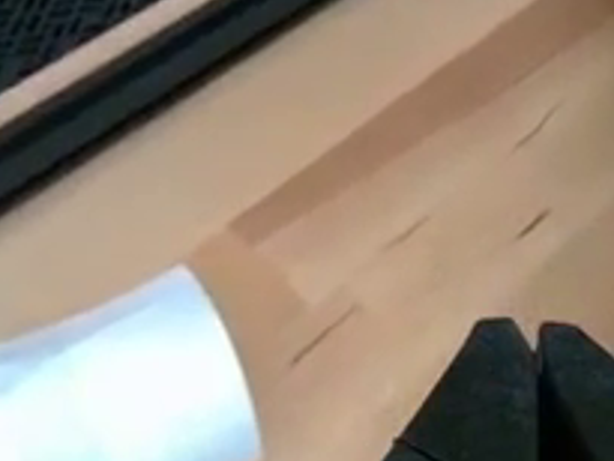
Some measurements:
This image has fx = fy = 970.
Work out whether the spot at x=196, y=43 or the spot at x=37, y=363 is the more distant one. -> spot at x=196, y=43
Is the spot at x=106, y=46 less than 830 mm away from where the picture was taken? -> yes
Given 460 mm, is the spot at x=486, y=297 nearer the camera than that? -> yes
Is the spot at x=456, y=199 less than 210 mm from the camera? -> no
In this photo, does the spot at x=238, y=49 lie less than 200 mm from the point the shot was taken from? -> no
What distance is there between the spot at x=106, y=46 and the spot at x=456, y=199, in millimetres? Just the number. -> 148
